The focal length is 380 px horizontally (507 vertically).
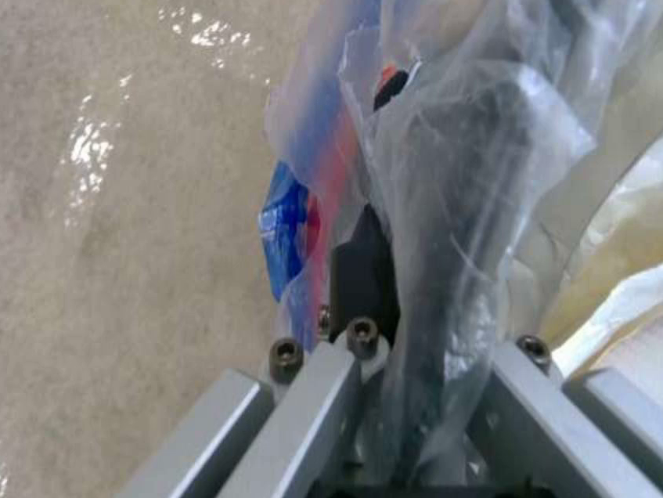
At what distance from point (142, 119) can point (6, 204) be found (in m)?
0.140

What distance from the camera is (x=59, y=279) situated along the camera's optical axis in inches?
15.04

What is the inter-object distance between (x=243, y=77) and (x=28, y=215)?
239 mm

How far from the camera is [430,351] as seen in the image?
0.274 ft

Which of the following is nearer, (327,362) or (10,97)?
(327,362)

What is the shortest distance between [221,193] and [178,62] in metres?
0.121

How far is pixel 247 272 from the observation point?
418mm

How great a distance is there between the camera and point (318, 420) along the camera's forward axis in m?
0.075

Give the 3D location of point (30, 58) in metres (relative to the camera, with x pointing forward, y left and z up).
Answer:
(0.397, 0.310, 0.147)

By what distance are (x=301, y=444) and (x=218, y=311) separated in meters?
0.357

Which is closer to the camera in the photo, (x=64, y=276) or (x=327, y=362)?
(x=327, y=362)

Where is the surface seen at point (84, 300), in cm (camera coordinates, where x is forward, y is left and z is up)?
(38.4, 24.3, -3.8)

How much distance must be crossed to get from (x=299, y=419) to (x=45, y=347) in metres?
0.404

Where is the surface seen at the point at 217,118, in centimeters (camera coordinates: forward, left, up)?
(42.6, 12.6, 10.9)

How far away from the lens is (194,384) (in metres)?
0.397

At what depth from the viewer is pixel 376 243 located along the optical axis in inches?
4.63

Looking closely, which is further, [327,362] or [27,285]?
[27,285]

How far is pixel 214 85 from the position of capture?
42.9cm

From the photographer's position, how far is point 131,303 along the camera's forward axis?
0.393 m

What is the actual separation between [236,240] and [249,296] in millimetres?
47

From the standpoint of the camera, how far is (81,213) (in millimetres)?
391
